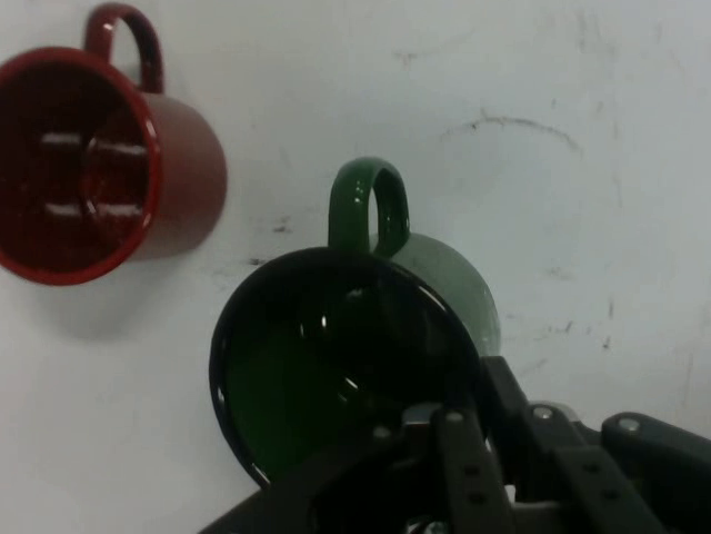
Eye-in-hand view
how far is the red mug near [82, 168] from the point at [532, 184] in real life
9.3 in

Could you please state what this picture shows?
The picture shows a red mug and a green mug on a scuffed white surface, with a black gripper at the lower edge overlapping the green mug.

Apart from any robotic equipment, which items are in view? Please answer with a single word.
Mugs

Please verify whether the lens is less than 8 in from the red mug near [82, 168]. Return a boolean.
false

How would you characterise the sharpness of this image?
Somewhat soft and slightly blurry

